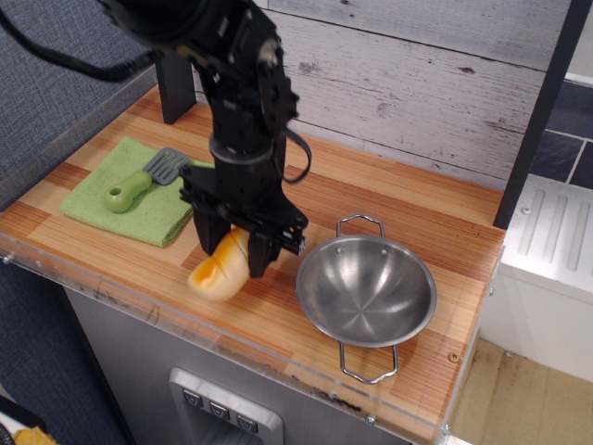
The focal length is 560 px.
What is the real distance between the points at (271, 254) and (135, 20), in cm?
20.0
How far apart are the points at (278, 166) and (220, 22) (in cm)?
14.2
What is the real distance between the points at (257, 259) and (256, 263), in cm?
0.6
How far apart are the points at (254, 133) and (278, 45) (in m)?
0.055
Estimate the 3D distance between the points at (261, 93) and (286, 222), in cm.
9.6
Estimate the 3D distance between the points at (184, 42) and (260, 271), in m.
0.205
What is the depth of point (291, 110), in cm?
34.9
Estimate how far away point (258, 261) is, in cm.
39.9
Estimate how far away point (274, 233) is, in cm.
38.2
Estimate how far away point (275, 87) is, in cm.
31.6
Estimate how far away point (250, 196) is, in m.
0.367
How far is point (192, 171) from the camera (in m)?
0.399
